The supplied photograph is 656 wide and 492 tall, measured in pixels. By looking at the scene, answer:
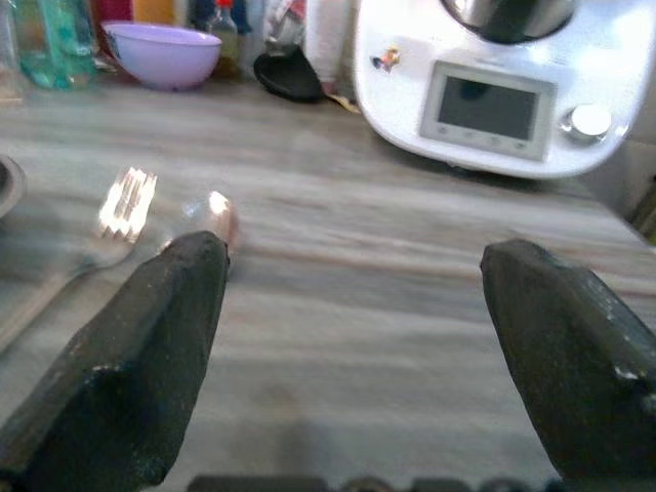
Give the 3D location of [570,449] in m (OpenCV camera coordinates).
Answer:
(0.041, 0.035, 0.069)

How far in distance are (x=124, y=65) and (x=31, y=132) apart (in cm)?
18.0

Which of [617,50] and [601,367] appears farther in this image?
[617,50]

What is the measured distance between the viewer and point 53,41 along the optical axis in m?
0.396

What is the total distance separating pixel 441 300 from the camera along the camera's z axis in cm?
21.2

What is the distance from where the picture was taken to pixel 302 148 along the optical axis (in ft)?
1.268

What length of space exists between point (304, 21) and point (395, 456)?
53.5 cm

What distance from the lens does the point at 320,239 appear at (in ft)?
0.812

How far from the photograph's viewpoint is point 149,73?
0.462 meters

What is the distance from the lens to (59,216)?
0.735ft

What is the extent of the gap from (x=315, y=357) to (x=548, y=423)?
4.10 inches

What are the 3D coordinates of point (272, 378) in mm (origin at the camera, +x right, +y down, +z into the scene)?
(-21, 52, 154)

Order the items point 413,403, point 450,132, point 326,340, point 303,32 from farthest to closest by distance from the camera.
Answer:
point 303,32 → point 450,132 → point 326,340 → point 413,403

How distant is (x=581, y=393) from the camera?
0.212 ft

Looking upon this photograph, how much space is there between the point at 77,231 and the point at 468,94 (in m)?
0.333

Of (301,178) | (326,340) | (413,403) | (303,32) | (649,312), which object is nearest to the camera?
(413,403)

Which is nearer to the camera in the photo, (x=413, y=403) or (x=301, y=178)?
(x=413, y=403)

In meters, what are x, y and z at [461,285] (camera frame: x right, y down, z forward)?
(0.073, 0.025, 0.227)

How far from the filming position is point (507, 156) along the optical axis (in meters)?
0.363

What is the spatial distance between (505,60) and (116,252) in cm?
36.9

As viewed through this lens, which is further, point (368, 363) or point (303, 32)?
point (303, 32)

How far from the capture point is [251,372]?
15.5 cm

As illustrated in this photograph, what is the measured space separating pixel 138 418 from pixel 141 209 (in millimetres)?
203
